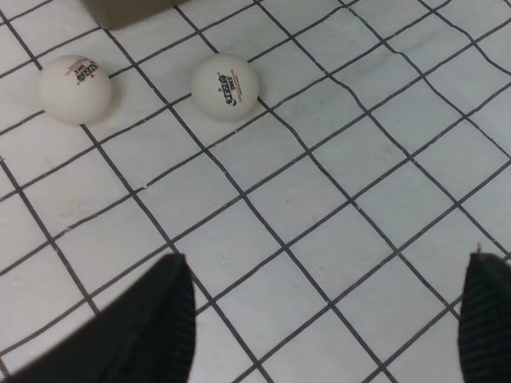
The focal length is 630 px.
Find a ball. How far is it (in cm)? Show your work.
Position in the image: (73, 83)
Edge pixels: (75, 55), (75, 124)
Size in the image = 124 - 55 = 69 px
True size: about 3.9 cm
Distance from the camera = focal length * true size / size in the image = 630 * 3.9 / 69 = 35.6 cm
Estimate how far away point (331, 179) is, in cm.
37.0
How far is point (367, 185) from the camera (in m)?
0.370
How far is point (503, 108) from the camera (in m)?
0.407
